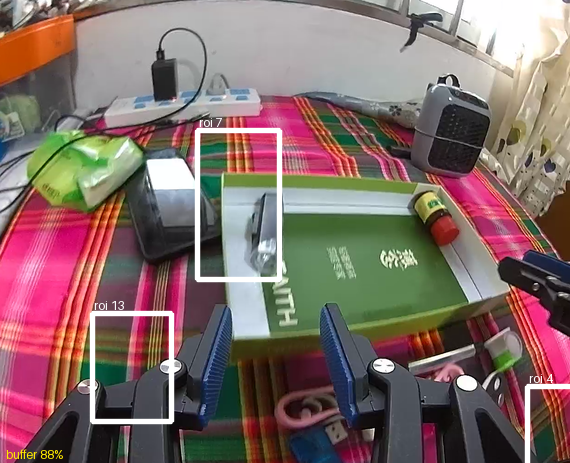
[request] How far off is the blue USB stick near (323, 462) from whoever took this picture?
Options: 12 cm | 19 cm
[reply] 12 cm
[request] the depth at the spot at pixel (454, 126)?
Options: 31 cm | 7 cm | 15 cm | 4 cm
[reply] 31 cm
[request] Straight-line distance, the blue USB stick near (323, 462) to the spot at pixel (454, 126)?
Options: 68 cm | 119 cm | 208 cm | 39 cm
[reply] 39 cm
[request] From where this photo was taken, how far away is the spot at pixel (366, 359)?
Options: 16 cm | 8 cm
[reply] 8 cm
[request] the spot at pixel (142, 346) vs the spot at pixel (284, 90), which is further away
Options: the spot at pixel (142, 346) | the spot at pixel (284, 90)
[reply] the spot at pixel (284, 90)
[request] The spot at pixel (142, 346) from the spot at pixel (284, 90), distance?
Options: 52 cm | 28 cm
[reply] 52 cm
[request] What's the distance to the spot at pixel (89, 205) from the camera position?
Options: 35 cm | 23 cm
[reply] 23 cm
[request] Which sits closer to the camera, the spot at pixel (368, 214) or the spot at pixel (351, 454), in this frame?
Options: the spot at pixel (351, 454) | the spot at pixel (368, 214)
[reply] the spot at pixel (351, 454)
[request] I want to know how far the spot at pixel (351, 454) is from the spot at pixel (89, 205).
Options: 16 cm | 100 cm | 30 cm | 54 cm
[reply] 30 cm
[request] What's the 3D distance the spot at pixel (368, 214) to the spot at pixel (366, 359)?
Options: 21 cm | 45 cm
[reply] 21 cm
